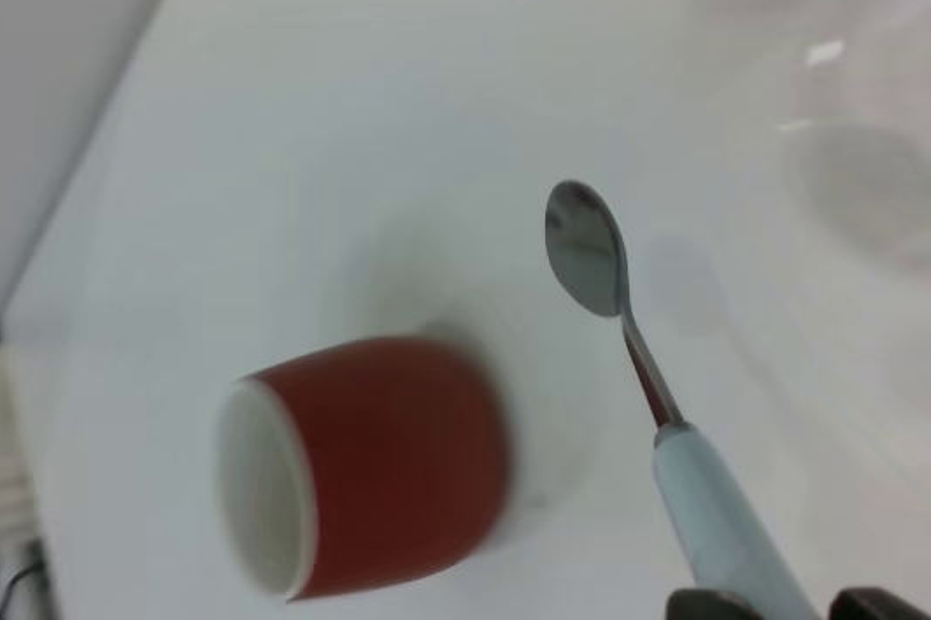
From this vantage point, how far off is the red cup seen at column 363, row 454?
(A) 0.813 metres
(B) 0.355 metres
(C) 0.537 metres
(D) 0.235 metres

(B) 0.355 metres

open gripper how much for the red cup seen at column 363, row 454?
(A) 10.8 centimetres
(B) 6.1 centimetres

(A) 10.8 centimetres

